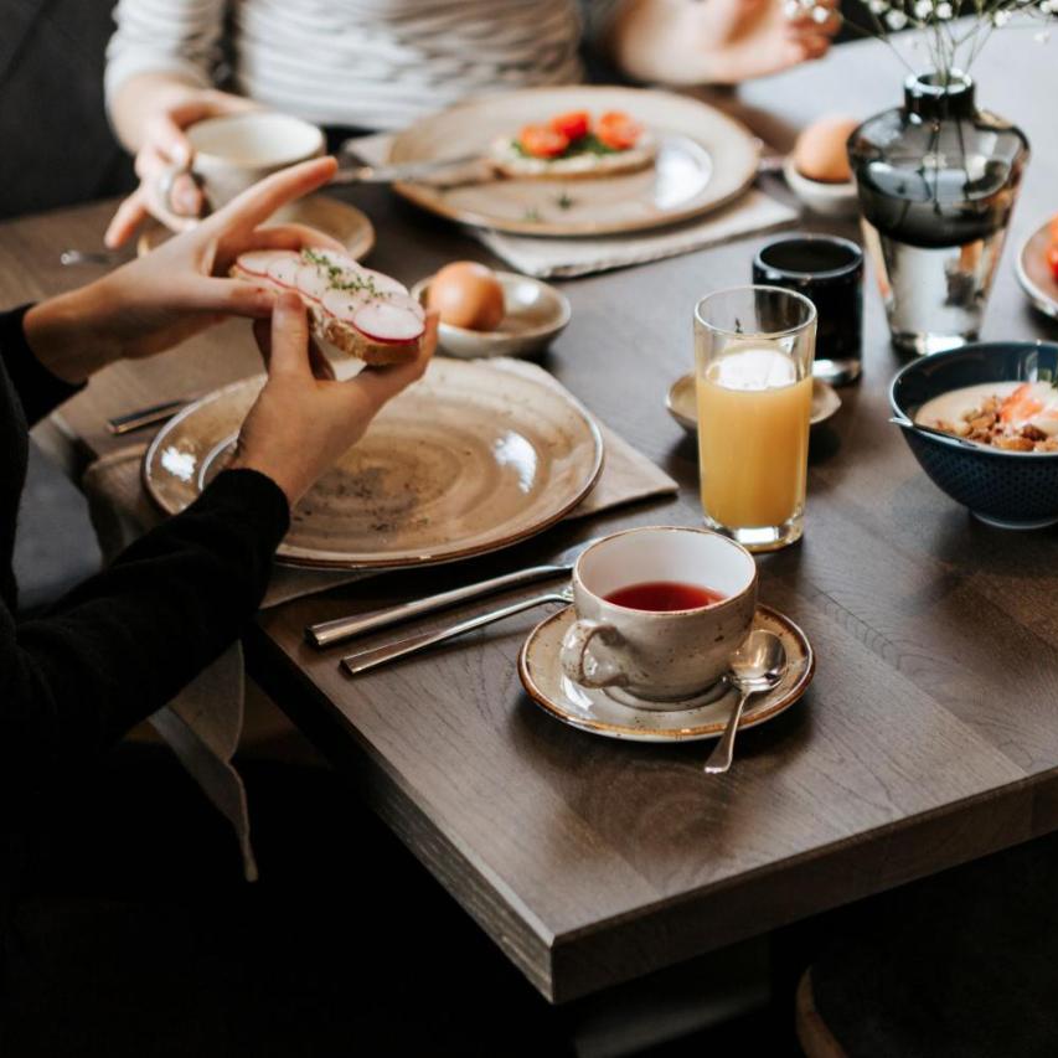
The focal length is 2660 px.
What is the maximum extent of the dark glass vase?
0.18 m
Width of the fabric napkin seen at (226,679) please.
0.32 m
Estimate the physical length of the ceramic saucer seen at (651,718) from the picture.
0.15 m
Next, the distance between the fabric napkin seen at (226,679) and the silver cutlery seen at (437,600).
0.13 m
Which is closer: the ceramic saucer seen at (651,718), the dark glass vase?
the ceramic saucer
